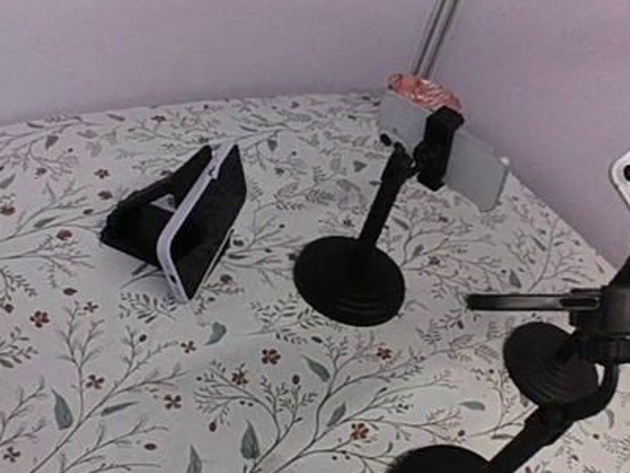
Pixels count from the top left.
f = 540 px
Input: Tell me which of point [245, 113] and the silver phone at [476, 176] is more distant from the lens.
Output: point [245, 113]
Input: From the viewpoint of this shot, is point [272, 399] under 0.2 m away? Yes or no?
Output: no
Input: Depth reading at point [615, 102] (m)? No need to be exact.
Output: 0.70 m
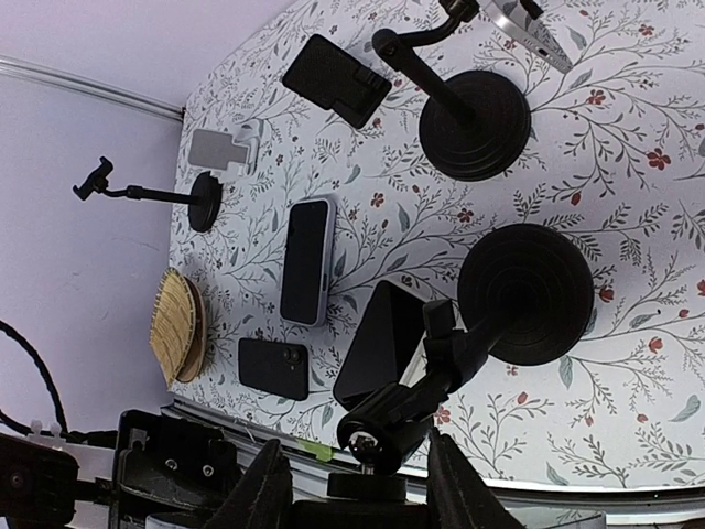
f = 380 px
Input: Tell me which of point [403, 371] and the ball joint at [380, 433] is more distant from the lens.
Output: point [403, 371]
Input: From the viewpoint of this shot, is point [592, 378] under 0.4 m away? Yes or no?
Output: yes
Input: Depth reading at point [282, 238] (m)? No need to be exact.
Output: 0.49 m
